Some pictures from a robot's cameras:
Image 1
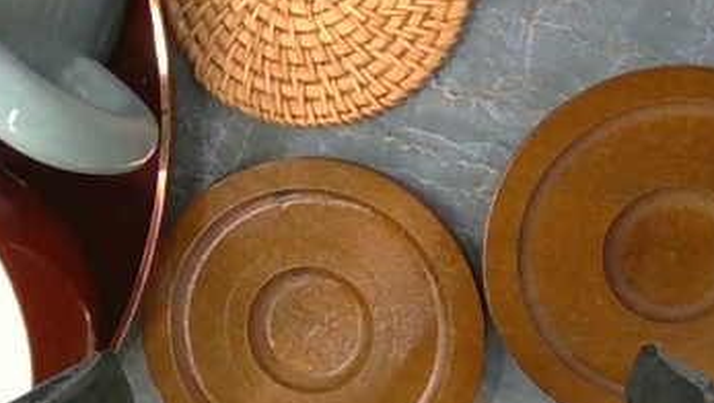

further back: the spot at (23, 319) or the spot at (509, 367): the spot at (509, 367)
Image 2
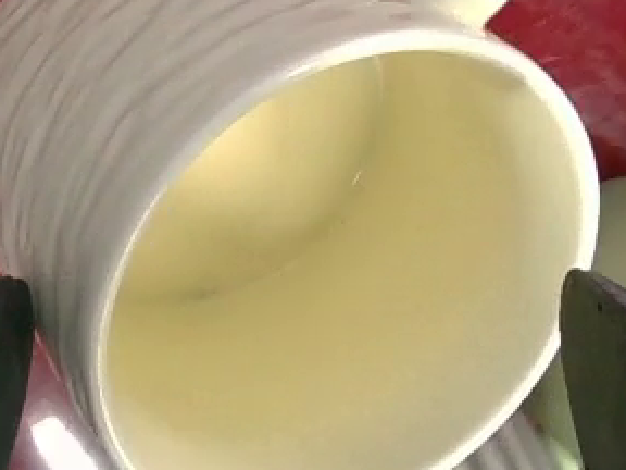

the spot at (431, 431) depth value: 172 millimeters
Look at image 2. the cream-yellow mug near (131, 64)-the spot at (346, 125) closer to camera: the cream-yellow mug near (131, 64)
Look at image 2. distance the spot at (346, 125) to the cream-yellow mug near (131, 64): 69 millimeters
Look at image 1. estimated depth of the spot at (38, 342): 217 millimeters
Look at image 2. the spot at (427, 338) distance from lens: 181 millimeters
